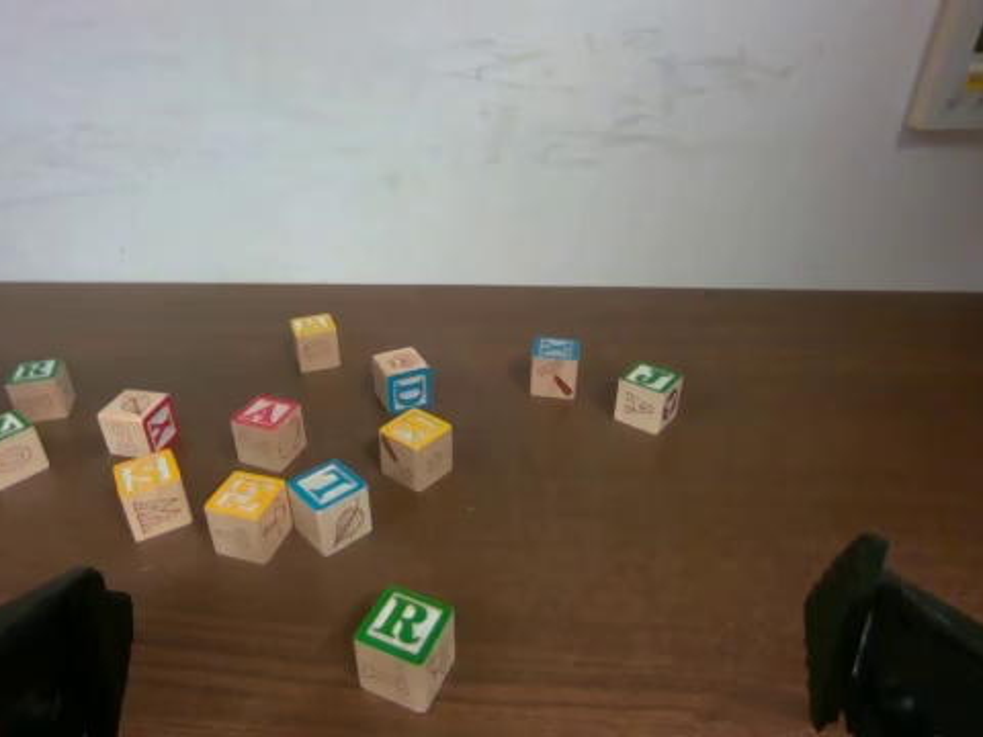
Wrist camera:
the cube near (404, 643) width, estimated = 4.0cm
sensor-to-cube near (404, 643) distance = 25.1cm
